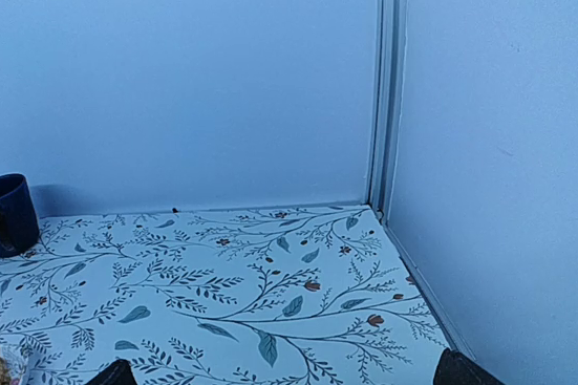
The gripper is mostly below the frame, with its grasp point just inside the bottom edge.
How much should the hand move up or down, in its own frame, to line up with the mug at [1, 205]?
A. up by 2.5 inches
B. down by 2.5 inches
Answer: B. down by 2.5 inches
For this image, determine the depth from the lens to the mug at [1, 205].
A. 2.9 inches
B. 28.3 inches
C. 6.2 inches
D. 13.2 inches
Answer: D. 13.2 inches
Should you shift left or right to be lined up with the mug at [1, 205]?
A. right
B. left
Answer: B. left
